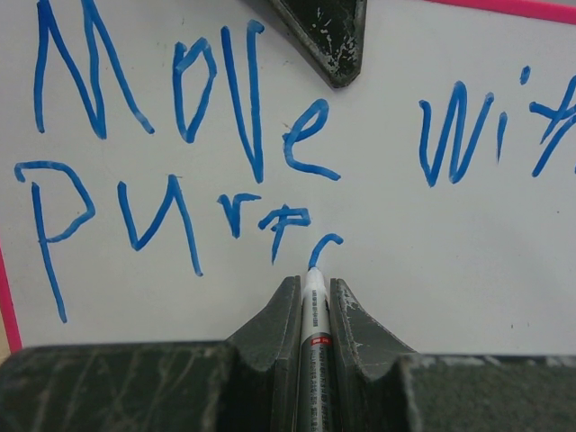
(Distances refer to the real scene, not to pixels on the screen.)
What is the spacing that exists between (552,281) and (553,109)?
8.5cm

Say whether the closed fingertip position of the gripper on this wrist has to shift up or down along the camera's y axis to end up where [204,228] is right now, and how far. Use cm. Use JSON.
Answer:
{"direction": "up", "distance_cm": 2.2}

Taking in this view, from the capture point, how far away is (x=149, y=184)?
7.08 inches

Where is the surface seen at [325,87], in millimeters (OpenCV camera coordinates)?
(15, -52, 159)

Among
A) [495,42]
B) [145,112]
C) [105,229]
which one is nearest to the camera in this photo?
[495,42]

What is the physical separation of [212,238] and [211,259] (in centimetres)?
1.1

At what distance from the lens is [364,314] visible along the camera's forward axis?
0.101 metres

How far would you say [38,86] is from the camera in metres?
0.166

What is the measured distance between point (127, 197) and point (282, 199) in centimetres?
7.0

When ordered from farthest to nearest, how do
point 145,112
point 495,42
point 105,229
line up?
point 105,229 → point 145,112 → point 495,42

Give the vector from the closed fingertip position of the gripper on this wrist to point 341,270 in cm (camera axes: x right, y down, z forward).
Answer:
(1.5, -0.1, 4.2)

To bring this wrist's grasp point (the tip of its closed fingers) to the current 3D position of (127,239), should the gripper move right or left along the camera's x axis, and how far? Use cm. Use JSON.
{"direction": "left", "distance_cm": 8.7}

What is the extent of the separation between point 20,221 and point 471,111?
8.15 inches

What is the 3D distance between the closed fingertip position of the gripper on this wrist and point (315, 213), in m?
0.044

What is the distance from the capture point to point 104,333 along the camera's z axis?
0.210m

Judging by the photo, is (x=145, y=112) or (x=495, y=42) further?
(x=145, y=112)

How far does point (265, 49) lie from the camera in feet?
0.510

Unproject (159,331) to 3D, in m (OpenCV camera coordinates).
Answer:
(-0.066, 0.060, 0.209)

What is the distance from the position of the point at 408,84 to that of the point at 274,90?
54mm

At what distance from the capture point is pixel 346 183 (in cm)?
17.3

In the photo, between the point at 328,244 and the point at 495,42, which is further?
the point at 328,244

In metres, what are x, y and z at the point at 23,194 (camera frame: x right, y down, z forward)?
(-0.117, -0.009, 0.184)

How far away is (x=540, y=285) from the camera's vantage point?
0.604 ft

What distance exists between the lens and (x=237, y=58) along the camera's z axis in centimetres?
15.7

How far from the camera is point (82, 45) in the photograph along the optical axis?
15.9 centimetres

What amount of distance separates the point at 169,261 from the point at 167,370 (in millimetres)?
167

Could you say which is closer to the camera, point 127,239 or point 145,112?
point 145,112
